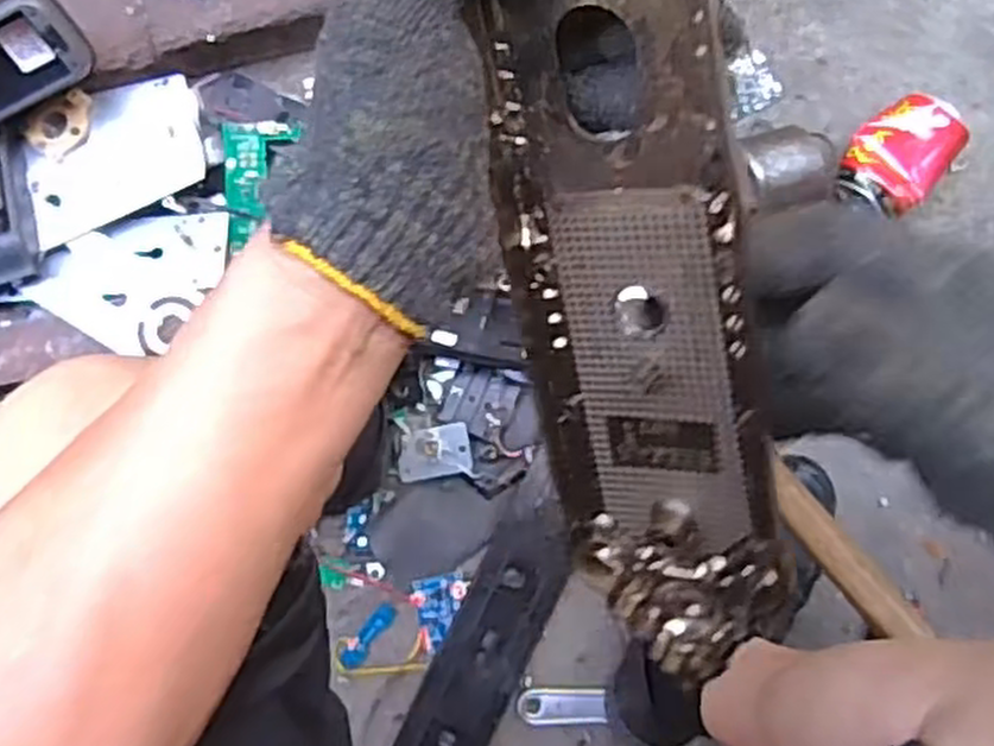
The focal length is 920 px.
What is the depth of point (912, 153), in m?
0.758
